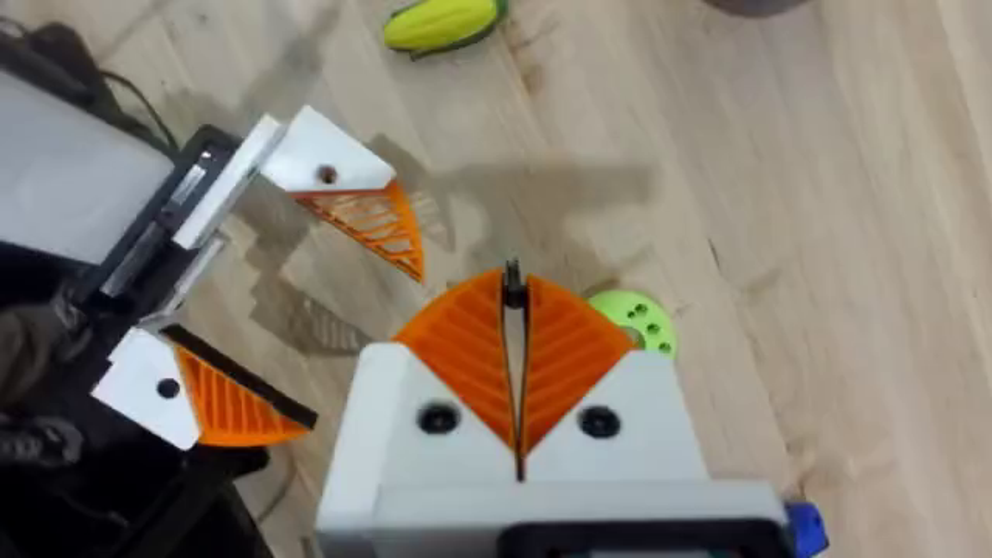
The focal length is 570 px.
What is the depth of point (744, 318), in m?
0.474
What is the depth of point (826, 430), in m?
0.495
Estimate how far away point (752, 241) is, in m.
0.462
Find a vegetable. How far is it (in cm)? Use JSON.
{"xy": [442, 24], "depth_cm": 40.6}
